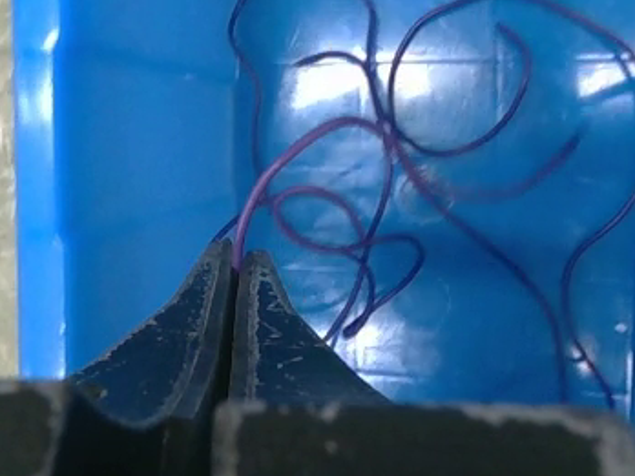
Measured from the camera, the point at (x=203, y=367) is 8.5 cm away.
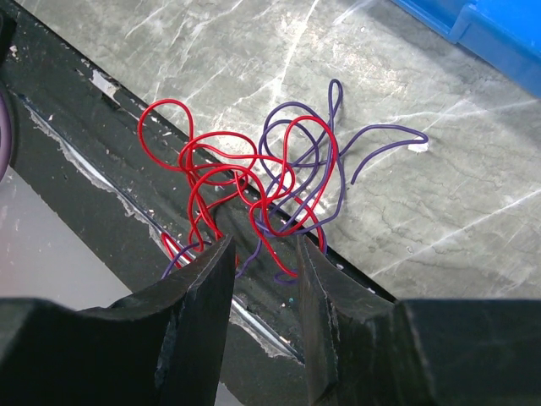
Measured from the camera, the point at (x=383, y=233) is 17.8 cm away.
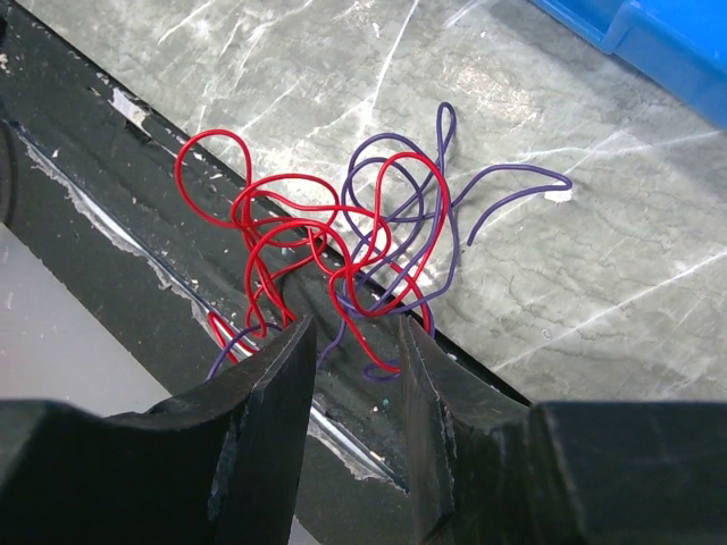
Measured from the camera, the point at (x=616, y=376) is 16.4 cm away.
